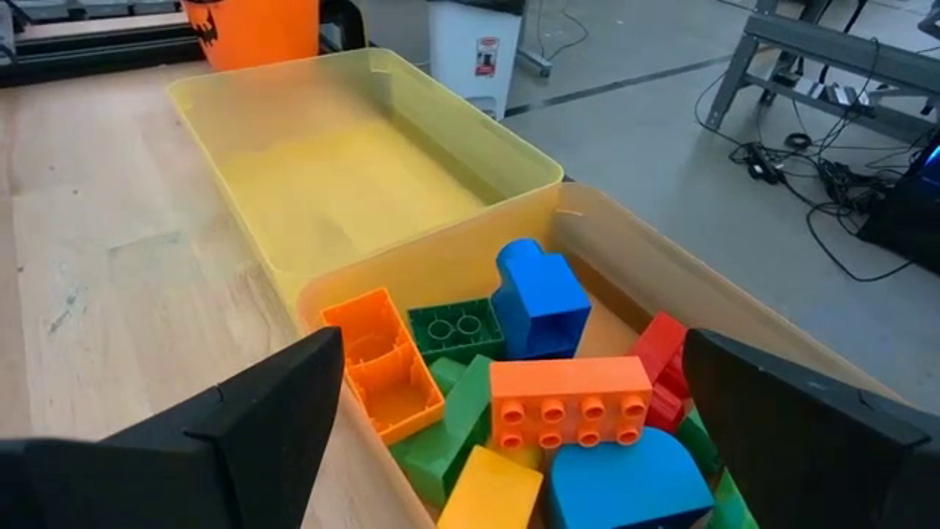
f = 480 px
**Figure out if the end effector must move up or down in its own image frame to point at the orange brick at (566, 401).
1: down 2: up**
1: down

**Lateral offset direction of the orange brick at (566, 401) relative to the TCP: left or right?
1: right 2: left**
1: right

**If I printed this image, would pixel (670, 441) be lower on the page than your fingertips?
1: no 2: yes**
2: yes

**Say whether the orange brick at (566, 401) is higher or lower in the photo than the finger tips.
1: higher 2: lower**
2: lower

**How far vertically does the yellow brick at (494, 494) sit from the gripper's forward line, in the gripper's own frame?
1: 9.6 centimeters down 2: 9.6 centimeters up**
1: 9.6 centimeters down

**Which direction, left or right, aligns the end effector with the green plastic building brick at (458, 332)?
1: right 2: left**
2: left

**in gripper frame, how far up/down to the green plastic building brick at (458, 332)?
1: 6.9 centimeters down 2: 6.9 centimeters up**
1: 6.9 centimeters down

